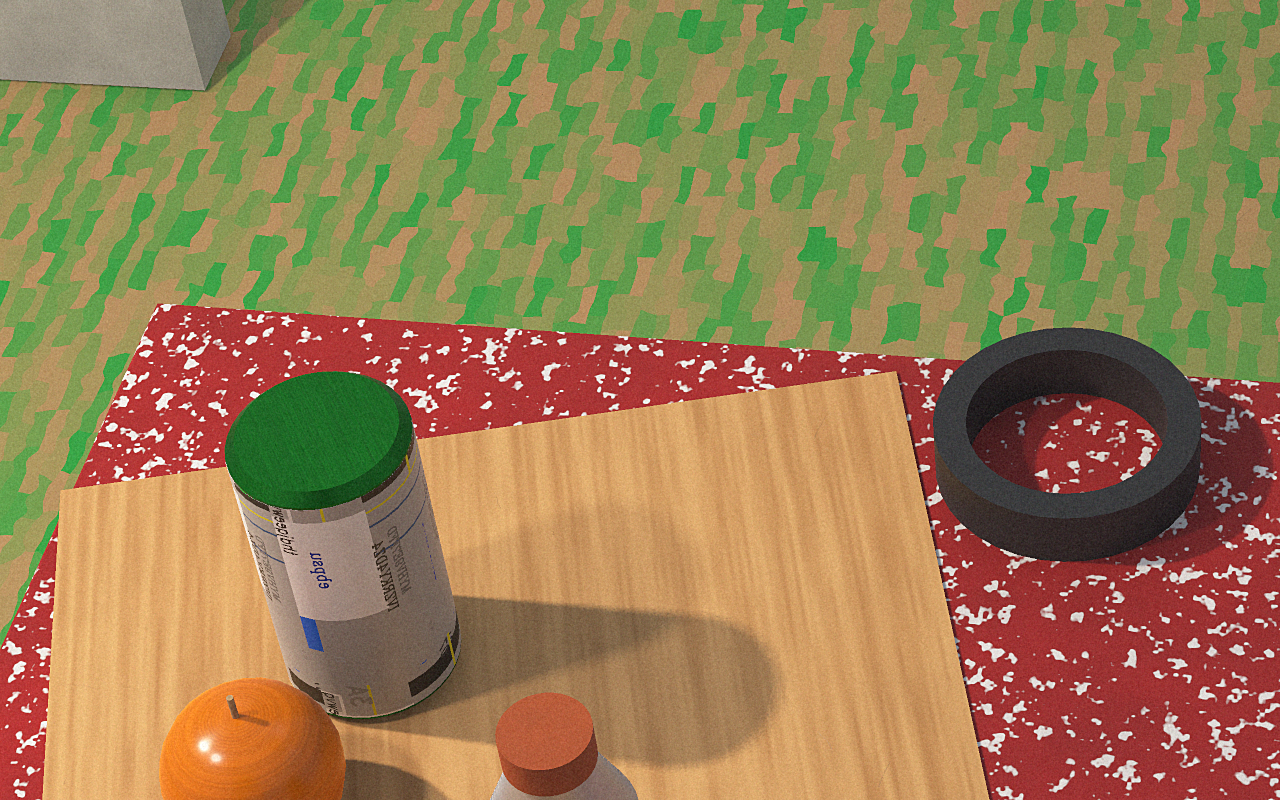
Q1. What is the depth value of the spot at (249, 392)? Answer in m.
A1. I'd say 1.26 meters.

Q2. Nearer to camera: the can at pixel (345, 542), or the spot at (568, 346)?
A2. Looks like the can at pixel (345, 542).

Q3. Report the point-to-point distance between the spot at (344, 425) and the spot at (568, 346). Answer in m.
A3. That's roughly 0.21 meters.

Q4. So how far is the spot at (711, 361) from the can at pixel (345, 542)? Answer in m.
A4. 0.24 meters

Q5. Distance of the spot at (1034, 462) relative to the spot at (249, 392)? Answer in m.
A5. I get 0.32 meters.

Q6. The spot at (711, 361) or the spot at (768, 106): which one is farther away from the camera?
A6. The spot at (768, 106), I'd say.

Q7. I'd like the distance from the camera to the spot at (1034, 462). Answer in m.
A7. The depth is 1.19 meters.

